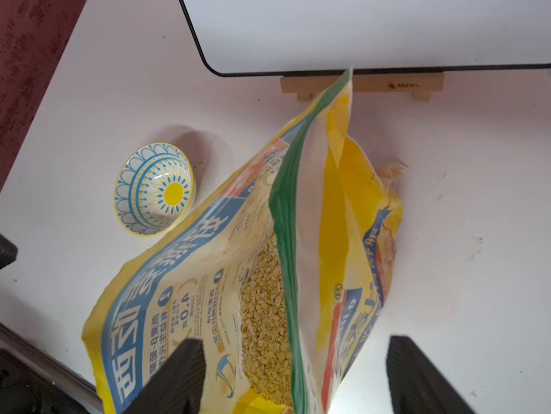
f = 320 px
- How far should the end effector advance along its axis to be level with the pouch at column 164, row 315 (m)?
- 0.071 meters
- Give the horizontal offset in the image from the fingertips to the pouch at column 164, row 315. I need it in m.
- left by 0.078 meters
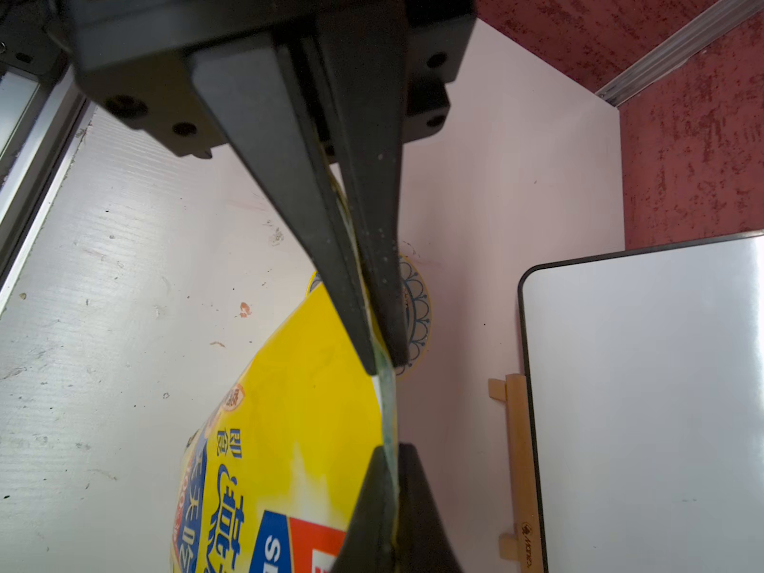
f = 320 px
- How far should the end effector advance along its axis to be level with the breakfast bowl at column 418, row 307 (m)?
- 0.210 meters
- Give the horizontal offset in the image from the fingertips to the breakfast bowl at column 418, row 307. I need it in m.
- right by 0.025 meters
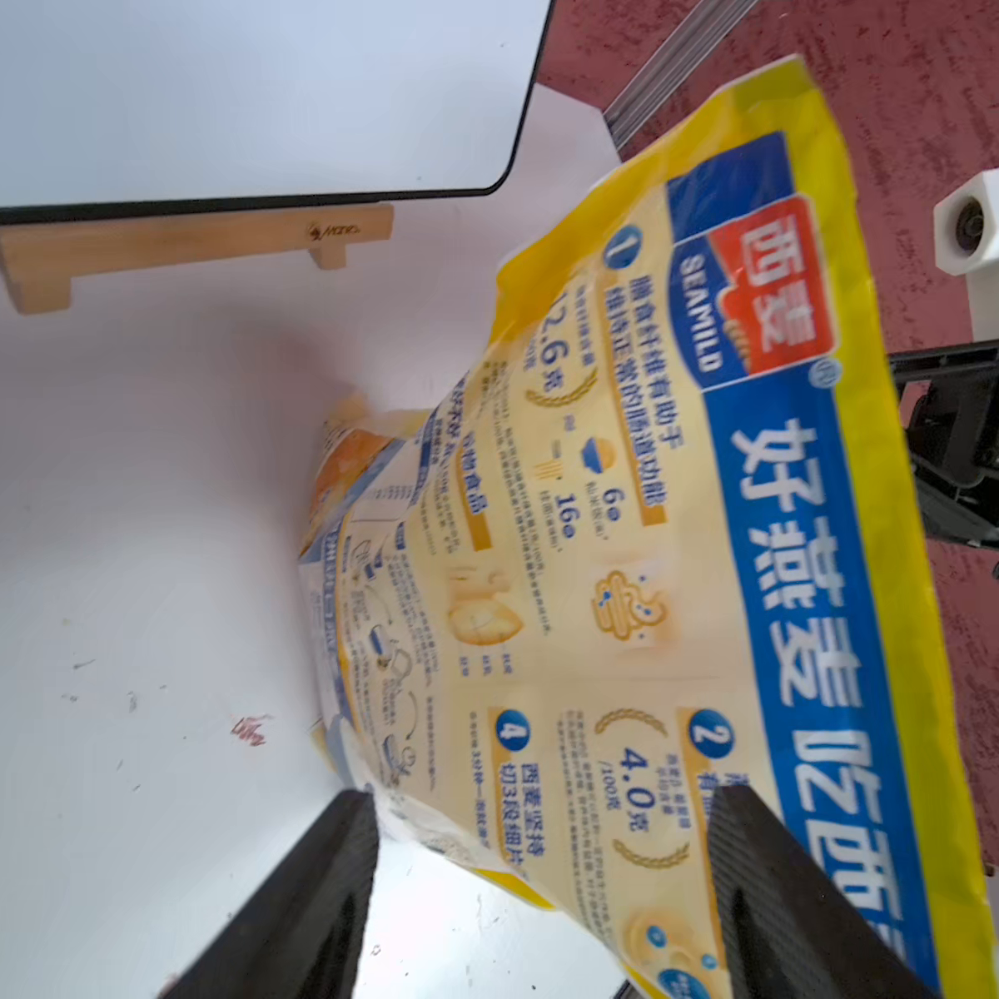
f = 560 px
- How far should the end effector advance along its axis to be level with the wooden stand at column 181, row 248 (m)?
- 0.221 meters
- Give the horizontal offset in the image from the fingertips to the wooden stand at column 181, row 248. I need it in m.
- left by 0.170 meters
